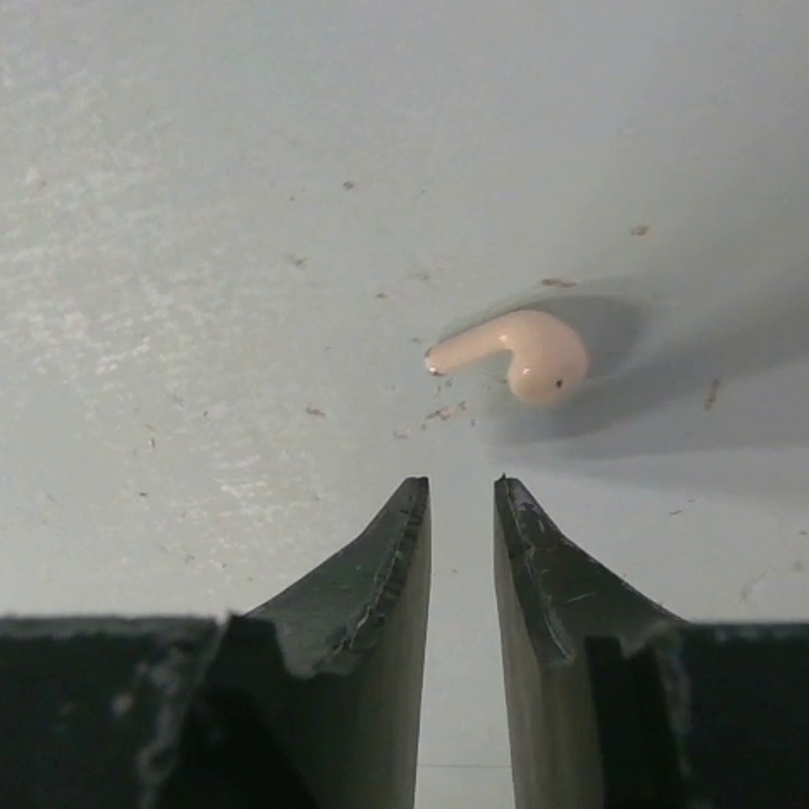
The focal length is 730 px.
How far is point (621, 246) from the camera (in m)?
0.13
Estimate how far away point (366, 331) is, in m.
0.15
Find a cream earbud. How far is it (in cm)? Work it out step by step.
Location: (525, 332)
Opposite edges: (459, 334), (585, 372)
Apparent span = √((585 - 459)² + (372 - 334)²) = 132 px
Real span ≈ 2.6 cm
Distance from the camera = focal length × real span / apparent span = 730 × 2.6 / 132 = 14.4 cm
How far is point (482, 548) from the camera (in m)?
0.17
